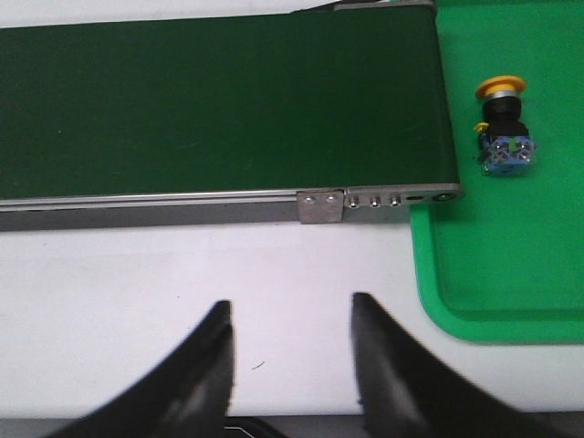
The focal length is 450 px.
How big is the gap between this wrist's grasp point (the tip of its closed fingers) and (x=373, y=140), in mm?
219

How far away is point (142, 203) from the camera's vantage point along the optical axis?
31.3 cm

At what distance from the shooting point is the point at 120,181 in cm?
31.4

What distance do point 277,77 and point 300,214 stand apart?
104mm

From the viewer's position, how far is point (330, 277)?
352 millimetres

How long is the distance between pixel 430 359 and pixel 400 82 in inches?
10.93

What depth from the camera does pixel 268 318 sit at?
0.344m

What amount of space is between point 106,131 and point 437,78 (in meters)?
0.243

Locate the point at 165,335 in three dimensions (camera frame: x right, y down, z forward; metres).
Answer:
(-0.094, 0.096, 0.343)

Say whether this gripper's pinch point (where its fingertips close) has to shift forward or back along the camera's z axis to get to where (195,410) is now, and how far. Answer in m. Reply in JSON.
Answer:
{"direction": "back", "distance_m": 0.040}

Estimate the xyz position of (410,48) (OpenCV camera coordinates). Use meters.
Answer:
(0.090, -0.119, 0.336)

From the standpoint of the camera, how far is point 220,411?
0.097 metres

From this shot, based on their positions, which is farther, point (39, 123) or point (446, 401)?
point (39, 123)

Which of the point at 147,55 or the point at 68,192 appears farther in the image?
the point at 147,55

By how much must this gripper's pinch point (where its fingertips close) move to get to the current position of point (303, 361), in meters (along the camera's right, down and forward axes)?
(0.008, 0.081, 0.216)

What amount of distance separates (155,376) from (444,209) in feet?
1.054

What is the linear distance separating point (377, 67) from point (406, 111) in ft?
0.138

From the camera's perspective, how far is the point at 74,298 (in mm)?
355

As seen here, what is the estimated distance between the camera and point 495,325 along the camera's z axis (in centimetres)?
31.1

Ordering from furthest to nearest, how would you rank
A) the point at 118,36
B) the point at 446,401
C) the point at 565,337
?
the point at 118,36 > the point at 565,337 > the point at 446,401

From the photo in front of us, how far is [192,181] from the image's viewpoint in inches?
12.25

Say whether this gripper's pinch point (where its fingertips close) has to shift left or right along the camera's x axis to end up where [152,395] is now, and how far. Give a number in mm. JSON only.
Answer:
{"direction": "left", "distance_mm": 24}

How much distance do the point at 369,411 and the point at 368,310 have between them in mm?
22

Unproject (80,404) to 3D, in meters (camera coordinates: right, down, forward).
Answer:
(-0.151, 0.142, 0.329)

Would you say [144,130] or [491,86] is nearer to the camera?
[144,130]

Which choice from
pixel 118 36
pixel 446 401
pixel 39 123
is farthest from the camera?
pixel 118 36

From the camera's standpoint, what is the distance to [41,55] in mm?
349
